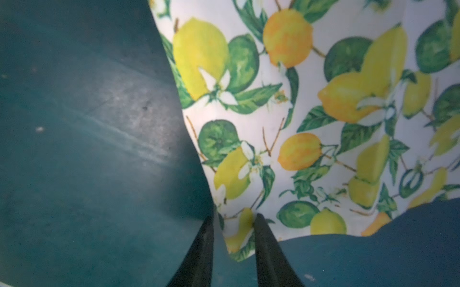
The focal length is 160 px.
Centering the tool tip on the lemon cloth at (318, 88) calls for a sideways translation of 0.039 metres right.
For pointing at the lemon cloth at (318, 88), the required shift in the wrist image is up.
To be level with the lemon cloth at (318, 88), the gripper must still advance 0.020 metres.
